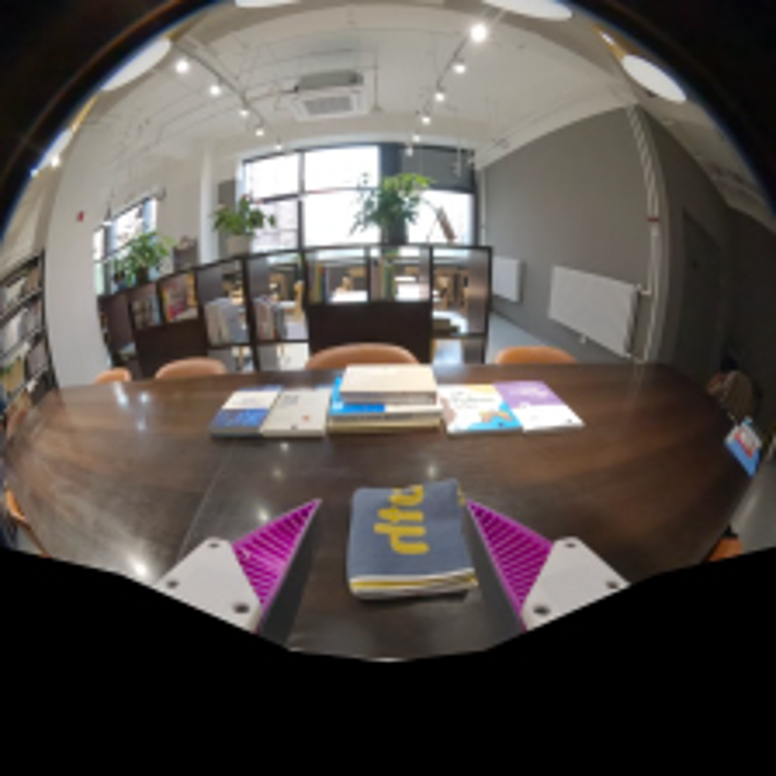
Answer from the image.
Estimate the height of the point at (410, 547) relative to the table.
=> Around 0.041 m.
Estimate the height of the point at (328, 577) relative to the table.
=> Around 0.000 m.
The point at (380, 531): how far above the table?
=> Around 0.045 m.
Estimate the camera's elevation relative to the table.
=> Around 0.397 m.
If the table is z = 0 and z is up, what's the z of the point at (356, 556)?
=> Around 0.040 m.
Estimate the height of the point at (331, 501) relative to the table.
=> Around 0.000 m.
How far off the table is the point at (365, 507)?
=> Around 0.049 m.
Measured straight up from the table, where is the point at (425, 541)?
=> Around 0.040 m.
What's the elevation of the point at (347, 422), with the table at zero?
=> Around 0.030 m.
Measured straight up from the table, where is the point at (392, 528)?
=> Around 0.045 m.
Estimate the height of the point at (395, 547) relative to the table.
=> Around 0.042 m.
